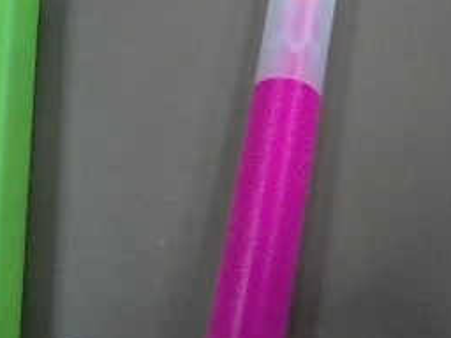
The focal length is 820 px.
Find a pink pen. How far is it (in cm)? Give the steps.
Location: (258, 291)
Edge pixels: (228, 218), (302, 232)
Span in pixels = √((302 − 228)² + (232 − 218)²) = 75 px
Actual span ≈ 1.6 cm
Depth = focal length × actual span ÷ span in pixels = 820 × 1.6 ÷ 75 = 17.5 cm
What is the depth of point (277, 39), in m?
0.188
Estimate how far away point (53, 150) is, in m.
0.192
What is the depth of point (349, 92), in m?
0.193
